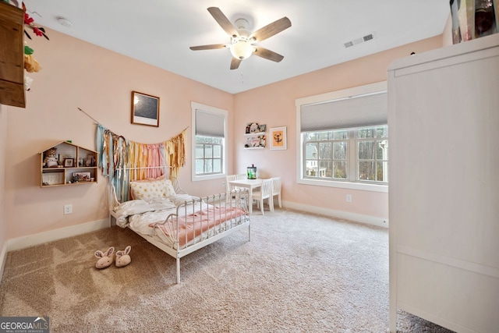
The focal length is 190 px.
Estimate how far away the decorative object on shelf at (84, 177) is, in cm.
273.8
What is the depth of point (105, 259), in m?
2.007
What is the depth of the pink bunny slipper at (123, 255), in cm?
202.7
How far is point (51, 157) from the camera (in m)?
2.481
